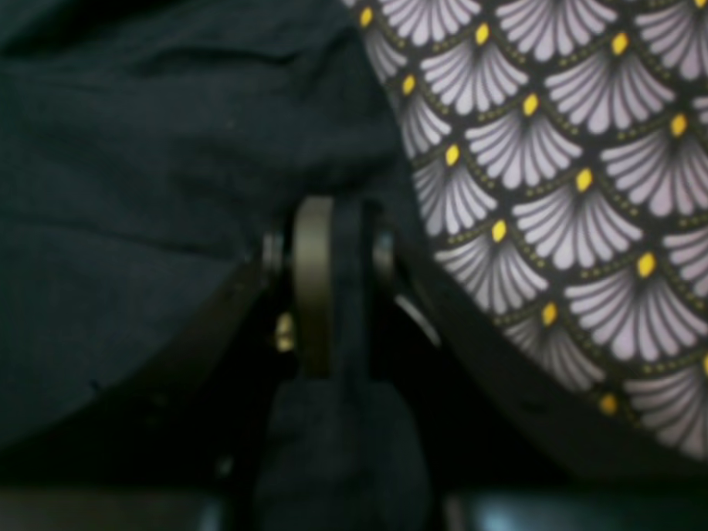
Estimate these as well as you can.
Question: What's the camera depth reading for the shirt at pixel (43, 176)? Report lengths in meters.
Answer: 0.168 m.

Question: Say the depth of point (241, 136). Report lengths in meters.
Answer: 0.149 m.

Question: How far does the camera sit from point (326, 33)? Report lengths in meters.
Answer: 0.143 m.

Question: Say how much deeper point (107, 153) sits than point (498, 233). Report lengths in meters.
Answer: 0.032 m.

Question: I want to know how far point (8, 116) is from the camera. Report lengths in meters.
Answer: 0.172 m.

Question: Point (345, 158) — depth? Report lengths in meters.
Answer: 0.140 m.

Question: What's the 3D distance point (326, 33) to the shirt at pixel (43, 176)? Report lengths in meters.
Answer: 0.126 m.

